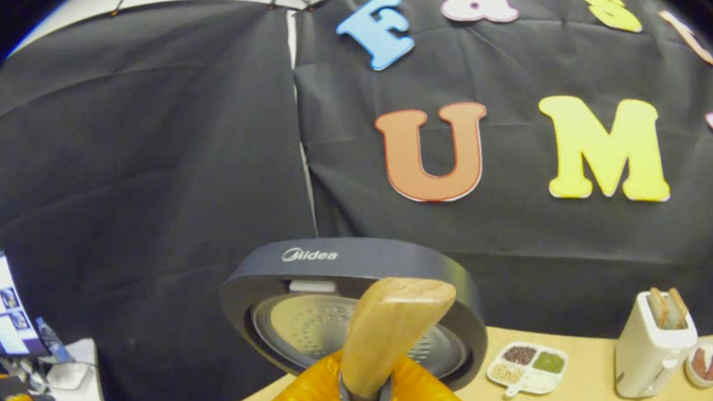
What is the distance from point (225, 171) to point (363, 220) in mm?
480

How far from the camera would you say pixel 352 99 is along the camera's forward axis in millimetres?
883

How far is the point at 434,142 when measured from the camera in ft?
2.46

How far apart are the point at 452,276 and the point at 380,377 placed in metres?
0.08

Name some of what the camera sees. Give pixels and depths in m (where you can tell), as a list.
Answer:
- white chopstick holder [652,348]
- sectioned grain dish [527,367]: 0.387 m
- lid [357,292]
- wooden spoon [393,333]: 0.084 m

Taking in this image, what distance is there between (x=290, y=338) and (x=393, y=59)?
34.02 inches

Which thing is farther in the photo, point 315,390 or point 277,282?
point 277,282

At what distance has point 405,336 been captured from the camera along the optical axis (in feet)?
0.28

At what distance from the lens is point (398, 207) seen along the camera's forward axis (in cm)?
81.7

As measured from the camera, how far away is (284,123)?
859mm

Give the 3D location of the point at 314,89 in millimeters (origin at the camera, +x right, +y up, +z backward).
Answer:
(-149, 464, -945)

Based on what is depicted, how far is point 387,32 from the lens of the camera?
2.505ft

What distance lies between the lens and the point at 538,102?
58.9 centimetres

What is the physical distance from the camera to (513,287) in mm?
625

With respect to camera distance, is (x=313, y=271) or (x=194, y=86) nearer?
(x=313, y=271)

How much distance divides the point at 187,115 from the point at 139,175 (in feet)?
0.93

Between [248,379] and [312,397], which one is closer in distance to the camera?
[312,397]

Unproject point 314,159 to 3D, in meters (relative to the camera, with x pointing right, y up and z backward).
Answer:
(-0.144, 0.164, -0.966)
